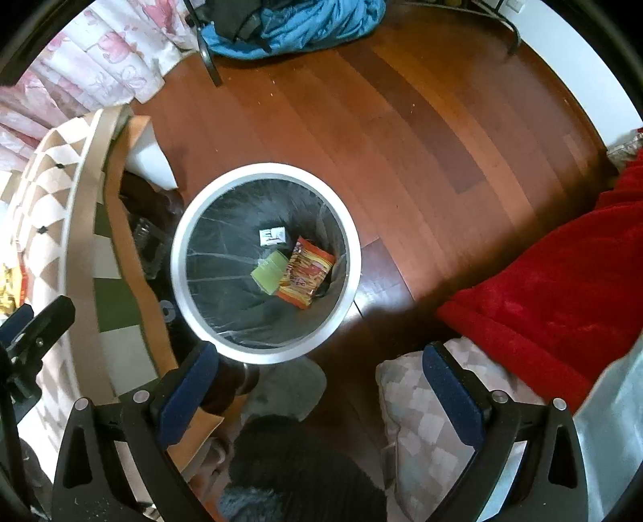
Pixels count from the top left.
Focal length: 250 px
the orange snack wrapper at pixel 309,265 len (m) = 0.108
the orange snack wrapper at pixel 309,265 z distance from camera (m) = 0.431
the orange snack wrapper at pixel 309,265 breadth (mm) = 66
